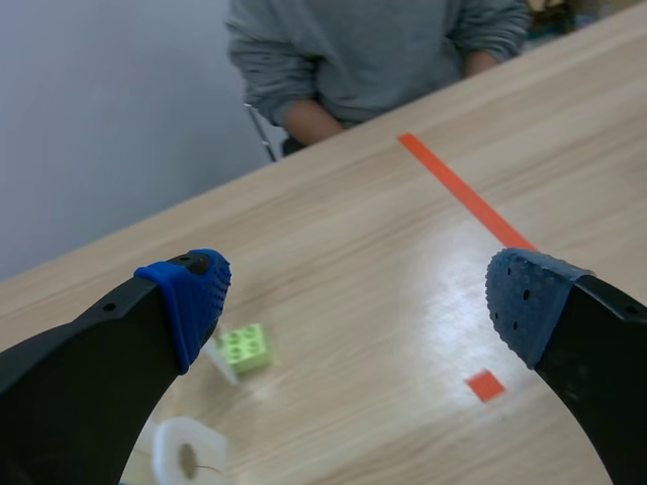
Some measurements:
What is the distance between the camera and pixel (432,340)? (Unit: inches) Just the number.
12.9
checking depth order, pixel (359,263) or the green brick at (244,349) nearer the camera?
green brick at (244,349)
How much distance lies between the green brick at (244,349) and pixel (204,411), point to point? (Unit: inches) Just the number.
2.4
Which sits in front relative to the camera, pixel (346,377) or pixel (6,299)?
pixel (346,377)
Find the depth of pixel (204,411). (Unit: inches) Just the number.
13.3
